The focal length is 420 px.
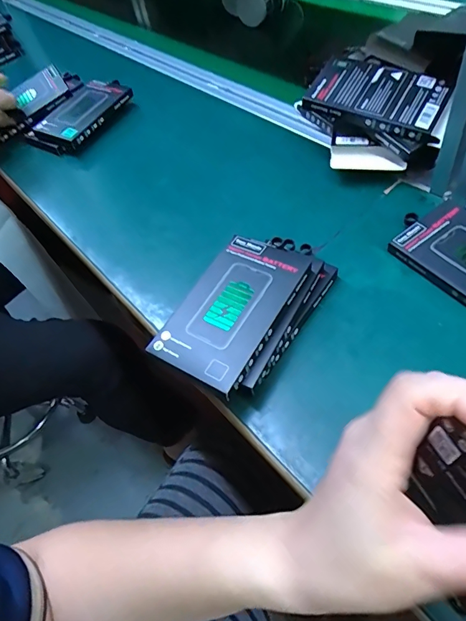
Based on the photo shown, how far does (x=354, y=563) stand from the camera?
0.596ft

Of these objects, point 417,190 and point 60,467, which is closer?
point 417,190

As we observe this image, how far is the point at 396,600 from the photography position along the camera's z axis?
183mm

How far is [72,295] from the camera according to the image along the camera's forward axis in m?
1.085

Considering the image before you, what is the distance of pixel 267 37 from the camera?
722 mm

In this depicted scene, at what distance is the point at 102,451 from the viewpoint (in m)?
1.085

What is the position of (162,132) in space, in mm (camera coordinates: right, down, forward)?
(-95, -240, 569)

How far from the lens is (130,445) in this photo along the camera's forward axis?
3.580ft

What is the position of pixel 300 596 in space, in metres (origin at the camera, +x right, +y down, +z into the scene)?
(0.033, 0.139, 0.205)

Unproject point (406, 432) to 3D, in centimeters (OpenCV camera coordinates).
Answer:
(7.0, 4.9, 17.1)

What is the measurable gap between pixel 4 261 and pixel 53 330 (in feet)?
0.684

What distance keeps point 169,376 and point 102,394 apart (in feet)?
0.415

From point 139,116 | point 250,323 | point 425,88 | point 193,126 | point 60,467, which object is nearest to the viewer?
point 250,323

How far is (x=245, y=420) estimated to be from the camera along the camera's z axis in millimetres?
326

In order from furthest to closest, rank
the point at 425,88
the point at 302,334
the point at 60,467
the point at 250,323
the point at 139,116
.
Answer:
the point at 60,467, the point at 139,116, the point at 425,88, the point at 302,334, the point at 250,323

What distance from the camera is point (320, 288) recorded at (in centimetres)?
36.8

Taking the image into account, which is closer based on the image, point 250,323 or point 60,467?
point 250,323

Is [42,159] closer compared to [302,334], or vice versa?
[302,334]

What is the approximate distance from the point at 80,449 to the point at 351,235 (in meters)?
0.951

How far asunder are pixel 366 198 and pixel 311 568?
35.4 cm

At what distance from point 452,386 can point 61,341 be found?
2.195 feet

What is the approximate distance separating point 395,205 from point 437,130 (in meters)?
0.074

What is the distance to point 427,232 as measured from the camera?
37.7 centimetres
